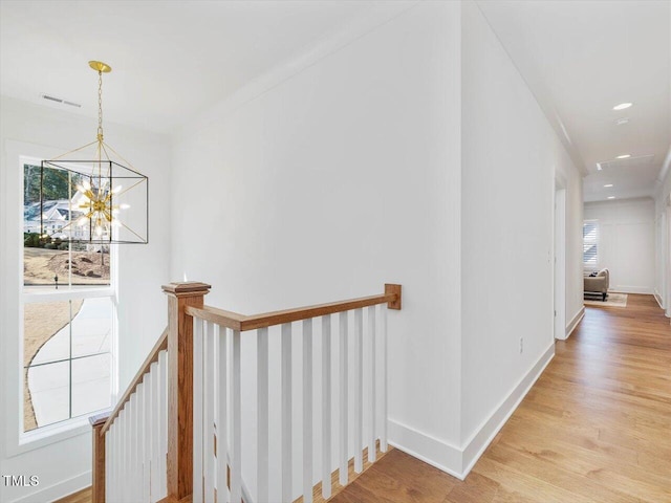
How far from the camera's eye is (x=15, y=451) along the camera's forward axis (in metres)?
3.02

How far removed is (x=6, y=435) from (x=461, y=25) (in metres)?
4.71

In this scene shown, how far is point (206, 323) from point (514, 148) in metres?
2.34

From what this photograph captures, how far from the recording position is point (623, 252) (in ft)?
29.2

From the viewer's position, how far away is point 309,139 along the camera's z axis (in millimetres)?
2389

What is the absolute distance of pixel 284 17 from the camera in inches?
80.6

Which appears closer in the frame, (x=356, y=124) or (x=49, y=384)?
(x=356, y=124)

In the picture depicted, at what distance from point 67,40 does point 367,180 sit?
2.25 m

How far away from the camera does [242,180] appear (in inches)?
119

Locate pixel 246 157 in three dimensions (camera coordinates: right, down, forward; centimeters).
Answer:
(-79, -83, 298)

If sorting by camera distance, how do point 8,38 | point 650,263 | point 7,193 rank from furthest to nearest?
point 650,263 > point 7,193 > point 8,38

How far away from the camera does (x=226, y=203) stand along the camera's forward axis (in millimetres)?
3207

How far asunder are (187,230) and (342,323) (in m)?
2.89

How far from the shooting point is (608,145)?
4.26 m

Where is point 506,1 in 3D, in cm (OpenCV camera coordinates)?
(93, -136, 183)

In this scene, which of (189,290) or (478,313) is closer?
(189,290)

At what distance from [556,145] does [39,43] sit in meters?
4.69

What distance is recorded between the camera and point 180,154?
3.98 metres

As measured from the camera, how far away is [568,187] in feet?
14.5

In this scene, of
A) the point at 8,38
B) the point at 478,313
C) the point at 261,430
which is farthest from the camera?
the point at 8,38

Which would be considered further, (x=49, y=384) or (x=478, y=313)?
(x=49, y=384)

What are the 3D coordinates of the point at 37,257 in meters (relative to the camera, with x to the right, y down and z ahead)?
(-2.96, 0.06, 3.32)

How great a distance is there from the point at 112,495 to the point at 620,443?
3033 mm
